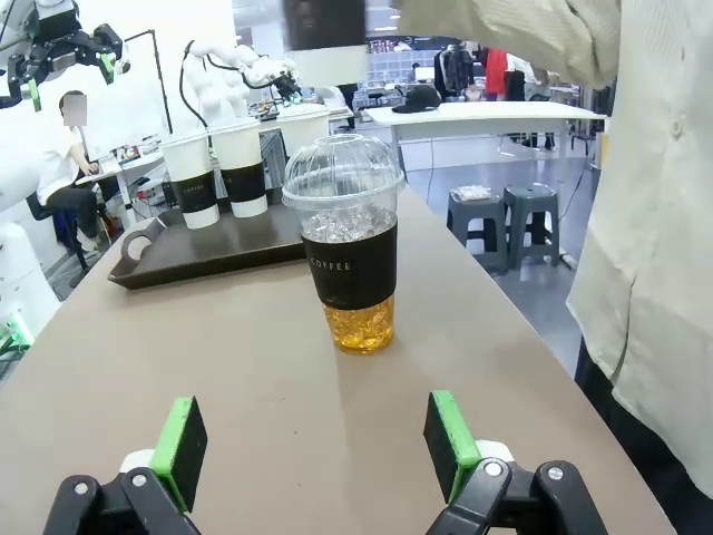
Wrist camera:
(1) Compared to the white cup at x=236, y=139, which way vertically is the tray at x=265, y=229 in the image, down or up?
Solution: down
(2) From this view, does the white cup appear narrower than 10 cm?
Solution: yes
